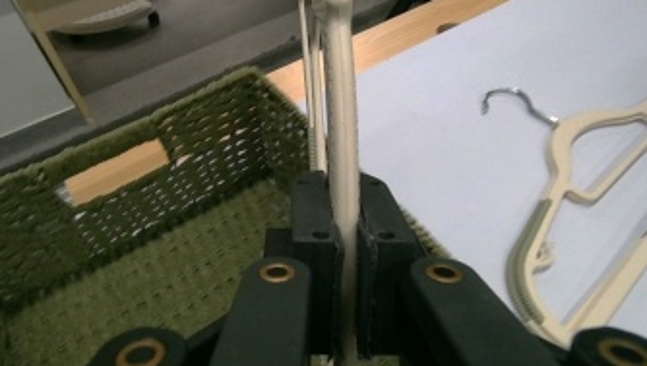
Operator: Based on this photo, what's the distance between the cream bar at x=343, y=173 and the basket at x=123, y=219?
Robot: 0.311 meters
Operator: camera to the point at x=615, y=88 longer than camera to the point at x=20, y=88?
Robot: No
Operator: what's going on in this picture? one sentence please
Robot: a black gripper is holding a cream hanger over a table, with a green woven basket on the left and another cream hanger lying on a white surface on the right.
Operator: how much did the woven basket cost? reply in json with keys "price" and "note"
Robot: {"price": null, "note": "can't tell the price from the photo"}
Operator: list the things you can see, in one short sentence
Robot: there's a black gripper, cream hangers, a green woven basket and a table with a white surface.
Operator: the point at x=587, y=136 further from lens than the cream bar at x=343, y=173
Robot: Yes
